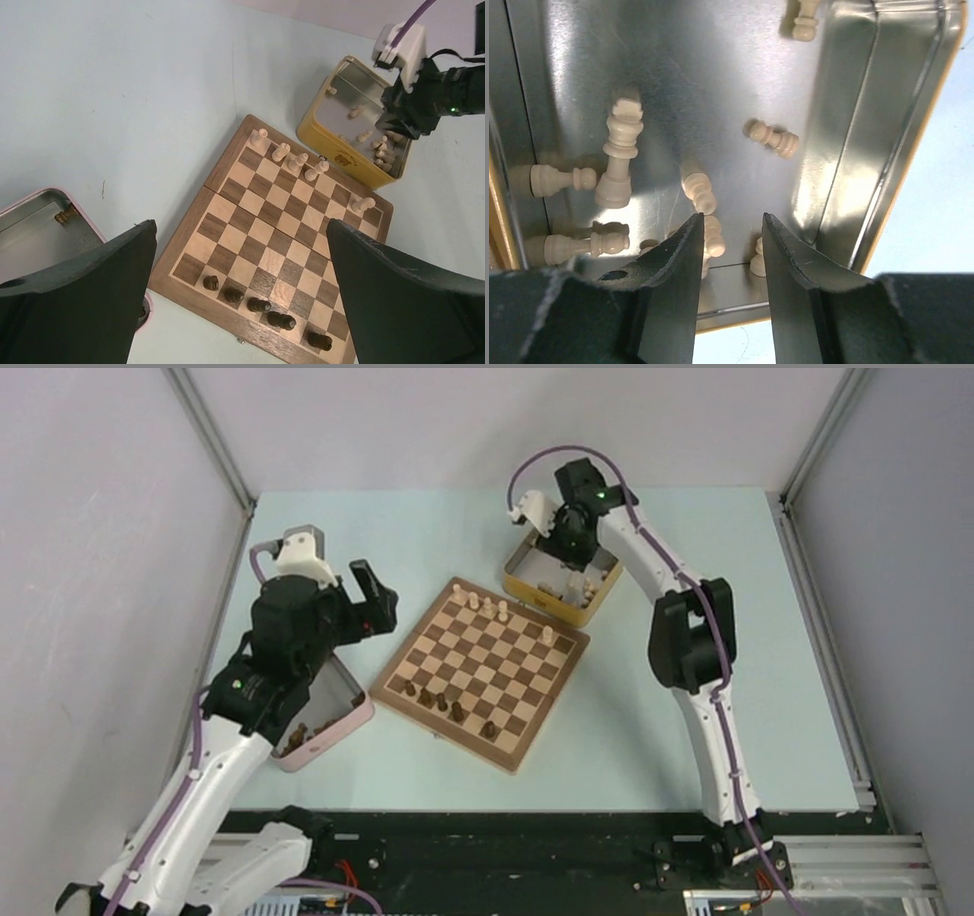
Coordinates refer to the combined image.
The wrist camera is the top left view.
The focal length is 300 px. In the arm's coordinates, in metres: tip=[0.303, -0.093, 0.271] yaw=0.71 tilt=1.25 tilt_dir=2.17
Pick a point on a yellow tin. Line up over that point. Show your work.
Yellow tin: pixel (333, 155)
Where the gripper would land: (185, 263)
Error right in the picture ~ 0.232 m
Error up in the picture ~ 0.176 m
Picture right, in the arm's axes = (cos(yaw), sin(yaw)) = (cos(0.71), sin(0.71)) = (0.758, 0.652)
Picture up, in the arm's axes = (-sin(yaw), cos(yaw)) = (-0.652, 0.758)
Move = error right * picture right + error up * picture up = 0.232 * (0.758, 0.652) + 0.176 * (-0.652, 0.758) = (0.061, 0.285) m
Target = tip + move = (0.303, -0.093) + (0.061, 0.285) = (0.364, 0.192) m
Length of the move = sqrt(0.061**2 + 0.285**2) = 0.291 m
Lined up already (within 0.02 m)? 0.291 >= 0.02, so no
